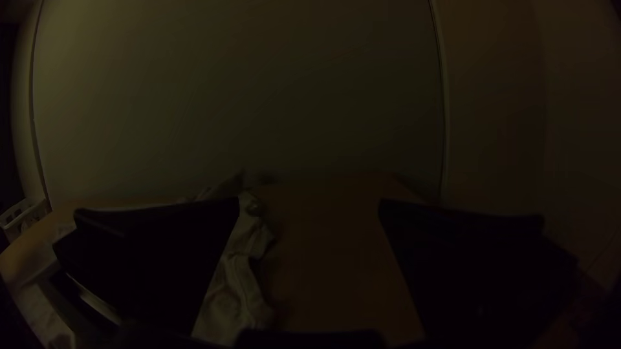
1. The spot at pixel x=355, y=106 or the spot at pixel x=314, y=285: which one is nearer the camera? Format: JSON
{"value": "spot at pixel x=314, y=285"}
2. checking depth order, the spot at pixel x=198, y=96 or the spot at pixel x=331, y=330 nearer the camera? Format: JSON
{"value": "spot at pixel x=331, y=330"}
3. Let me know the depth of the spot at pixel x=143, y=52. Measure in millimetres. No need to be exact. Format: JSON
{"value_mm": 473}
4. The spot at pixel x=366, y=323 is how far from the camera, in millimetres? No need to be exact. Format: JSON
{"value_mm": 159}
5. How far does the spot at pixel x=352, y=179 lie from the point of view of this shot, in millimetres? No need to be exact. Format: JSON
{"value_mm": 533}
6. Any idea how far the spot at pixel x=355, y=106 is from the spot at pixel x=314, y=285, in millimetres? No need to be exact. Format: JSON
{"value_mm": 473}
